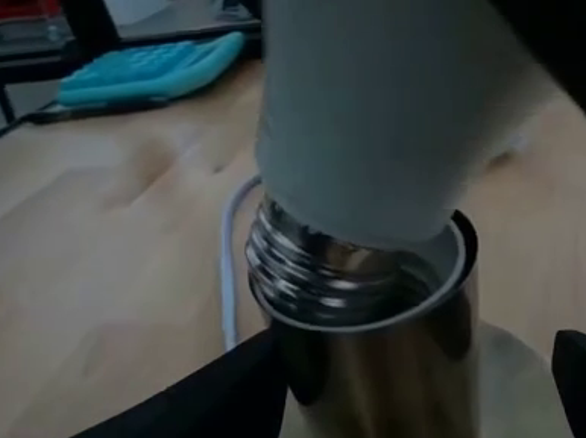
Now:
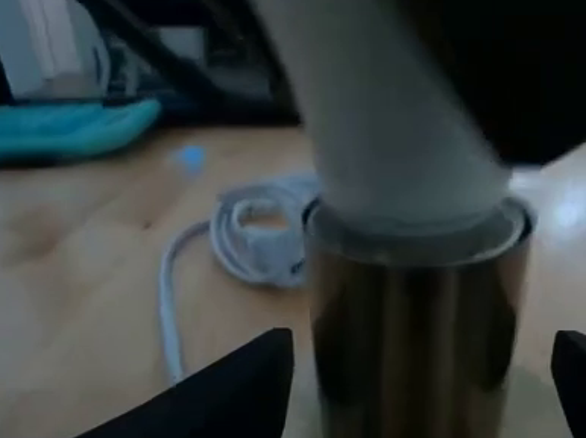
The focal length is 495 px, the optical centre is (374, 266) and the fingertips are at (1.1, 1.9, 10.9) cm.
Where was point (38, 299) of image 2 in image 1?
[126, 241]
